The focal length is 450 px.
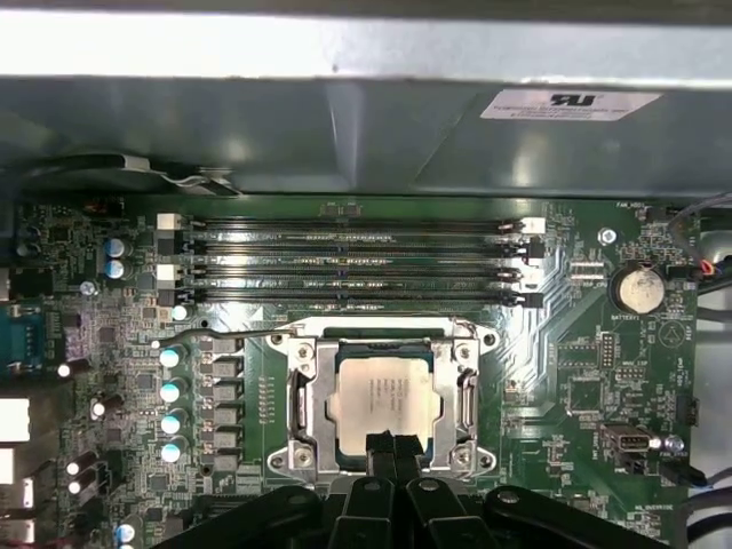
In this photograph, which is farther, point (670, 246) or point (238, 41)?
point (670, 246)

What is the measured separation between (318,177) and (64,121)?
87 millimetres

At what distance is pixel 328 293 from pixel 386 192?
0.051m

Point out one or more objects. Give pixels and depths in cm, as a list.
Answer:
- green motherboard (571,344): 20.7 cm
- cpu (382,395): 19.7 cm

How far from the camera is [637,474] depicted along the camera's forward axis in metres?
0.200

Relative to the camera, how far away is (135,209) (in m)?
0.200

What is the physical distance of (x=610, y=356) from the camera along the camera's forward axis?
207 millimetres

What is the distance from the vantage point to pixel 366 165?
0.151 meters

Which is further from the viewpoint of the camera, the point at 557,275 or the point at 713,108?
the point at 557,275

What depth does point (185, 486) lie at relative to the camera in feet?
0.674

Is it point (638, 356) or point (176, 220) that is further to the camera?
point (638, 356)

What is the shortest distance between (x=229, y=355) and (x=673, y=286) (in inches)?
8.09

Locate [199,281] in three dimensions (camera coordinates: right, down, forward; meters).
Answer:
(-0.072, 0.001, 0.197)

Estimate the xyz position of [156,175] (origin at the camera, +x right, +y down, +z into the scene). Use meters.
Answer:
(-0.080, -0.040, 0.172)

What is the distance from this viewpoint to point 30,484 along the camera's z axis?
18.8cm

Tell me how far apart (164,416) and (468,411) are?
0.133 metres

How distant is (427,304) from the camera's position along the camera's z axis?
0.665 feet

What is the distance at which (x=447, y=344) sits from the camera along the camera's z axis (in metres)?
0.198
